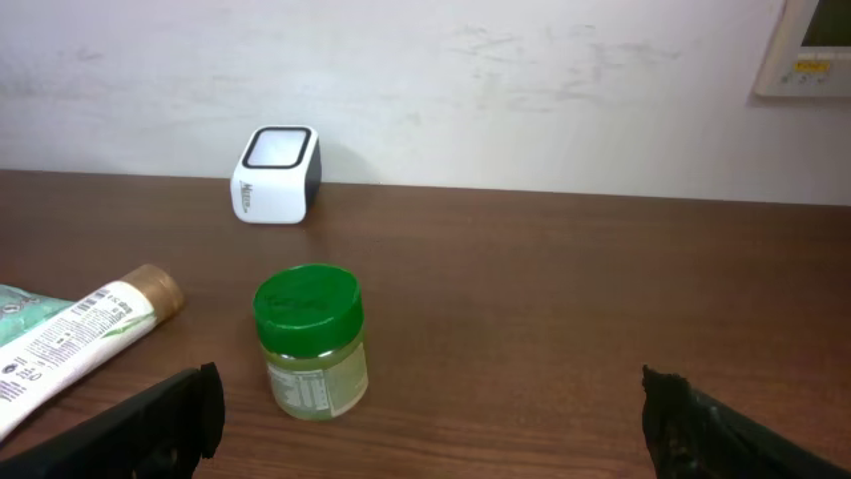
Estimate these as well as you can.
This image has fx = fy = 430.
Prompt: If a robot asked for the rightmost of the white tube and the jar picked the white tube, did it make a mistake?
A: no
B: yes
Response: B

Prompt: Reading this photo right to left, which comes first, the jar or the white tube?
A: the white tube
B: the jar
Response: B

